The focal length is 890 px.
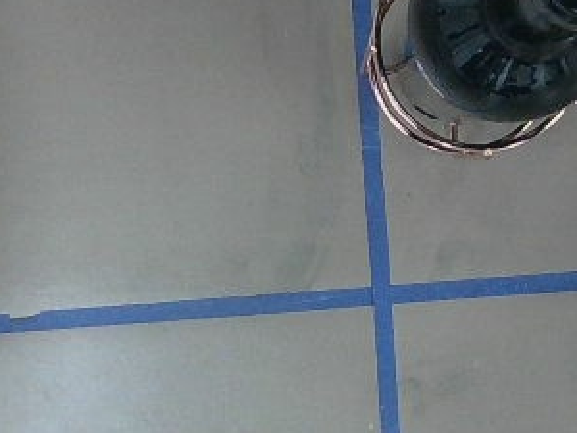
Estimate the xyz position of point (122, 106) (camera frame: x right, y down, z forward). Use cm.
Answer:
(-8.4, -5.6, 46.7)

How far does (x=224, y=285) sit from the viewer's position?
46.9cm

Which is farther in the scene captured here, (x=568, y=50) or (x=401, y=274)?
(x=401, y=274)

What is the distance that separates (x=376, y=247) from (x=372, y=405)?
3.27 inches

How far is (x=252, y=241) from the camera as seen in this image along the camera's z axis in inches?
18.35

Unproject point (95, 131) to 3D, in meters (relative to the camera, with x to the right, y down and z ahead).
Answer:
(-0.097, -0.043, 0.469)

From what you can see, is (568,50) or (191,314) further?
(191,314)

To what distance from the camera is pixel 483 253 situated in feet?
1.501

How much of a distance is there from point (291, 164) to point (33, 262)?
0.140m

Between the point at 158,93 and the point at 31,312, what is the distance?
13.0 centimetres

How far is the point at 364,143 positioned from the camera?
18.07 inches

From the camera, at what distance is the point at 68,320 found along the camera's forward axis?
47.5cm

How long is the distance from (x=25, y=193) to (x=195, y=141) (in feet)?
0.293

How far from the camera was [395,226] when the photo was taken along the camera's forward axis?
460mm

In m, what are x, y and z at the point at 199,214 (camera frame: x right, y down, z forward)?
(-0.045, -0.001, 0.467)

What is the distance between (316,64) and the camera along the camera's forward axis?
459 mm

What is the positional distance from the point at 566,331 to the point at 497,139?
108 mm

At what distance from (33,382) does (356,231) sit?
182mm

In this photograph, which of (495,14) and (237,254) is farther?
(237,254)

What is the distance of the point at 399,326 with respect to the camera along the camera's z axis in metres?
0.463

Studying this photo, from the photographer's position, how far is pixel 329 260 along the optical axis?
0.464m
